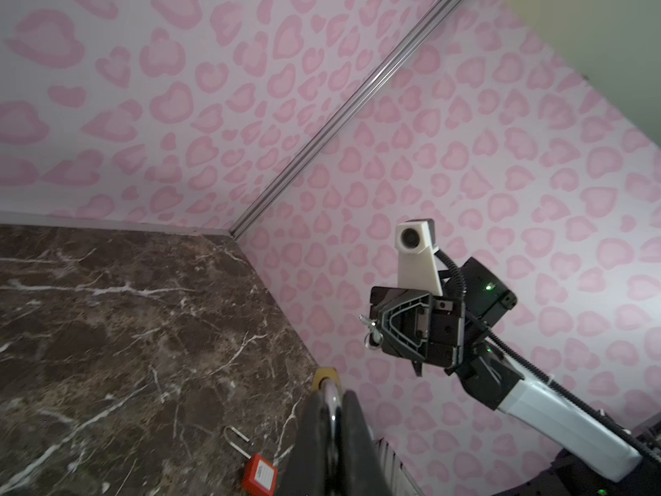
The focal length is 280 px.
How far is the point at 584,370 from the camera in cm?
65.8

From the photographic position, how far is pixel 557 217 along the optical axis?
0.676 metres

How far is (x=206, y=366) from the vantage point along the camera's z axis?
18.95 inches

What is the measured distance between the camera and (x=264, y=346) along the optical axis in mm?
635

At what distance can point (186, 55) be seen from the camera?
0.414 meters

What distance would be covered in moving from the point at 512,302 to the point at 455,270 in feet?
0.267

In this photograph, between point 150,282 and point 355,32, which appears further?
point 355,32

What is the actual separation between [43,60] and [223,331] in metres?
0.450

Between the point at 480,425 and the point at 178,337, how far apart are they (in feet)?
2.471

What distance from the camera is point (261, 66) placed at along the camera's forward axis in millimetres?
516

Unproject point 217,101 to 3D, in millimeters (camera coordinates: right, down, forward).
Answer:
(-207, -251, 509)

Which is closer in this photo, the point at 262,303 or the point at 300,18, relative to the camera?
the point at 300,18

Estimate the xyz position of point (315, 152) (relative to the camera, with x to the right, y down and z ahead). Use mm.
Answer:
(-46, -263, 818)

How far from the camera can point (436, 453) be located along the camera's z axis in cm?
75.2

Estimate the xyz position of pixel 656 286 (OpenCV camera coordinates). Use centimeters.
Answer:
(73.0, 8.1, 62.2)

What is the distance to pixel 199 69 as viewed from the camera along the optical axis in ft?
1.454

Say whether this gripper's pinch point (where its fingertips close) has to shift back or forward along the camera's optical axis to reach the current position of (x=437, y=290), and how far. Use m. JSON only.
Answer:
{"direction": "forward", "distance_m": 0.221}

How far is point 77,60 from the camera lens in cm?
33.5

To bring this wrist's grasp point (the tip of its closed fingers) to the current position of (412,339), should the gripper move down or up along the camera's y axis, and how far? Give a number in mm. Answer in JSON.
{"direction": "down", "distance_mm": 35}

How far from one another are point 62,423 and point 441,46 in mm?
997

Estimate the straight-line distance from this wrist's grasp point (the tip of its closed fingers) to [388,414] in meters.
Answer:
0.814

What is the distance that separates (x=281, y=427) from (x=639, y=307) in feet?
2.703

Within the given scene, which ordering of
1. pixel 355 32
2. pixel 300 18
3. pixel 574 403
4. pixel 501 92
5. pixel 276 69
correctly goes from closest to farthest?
pixel 574 403, pixel 300 18, pixel 276 69, pixel 355 32, pixel 501 92

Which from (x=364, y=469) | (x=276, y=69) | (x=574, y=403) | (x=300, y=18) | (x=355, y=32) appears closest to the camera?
(x=364, y=469)

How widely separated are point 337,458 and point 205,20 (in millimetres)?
515

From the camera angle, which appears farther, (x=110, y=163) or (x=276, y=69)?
(x=276, y=69)

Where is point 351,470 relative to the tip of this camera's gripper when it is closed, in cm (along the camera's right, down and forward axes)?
(0.5, -0.4, -3.2)
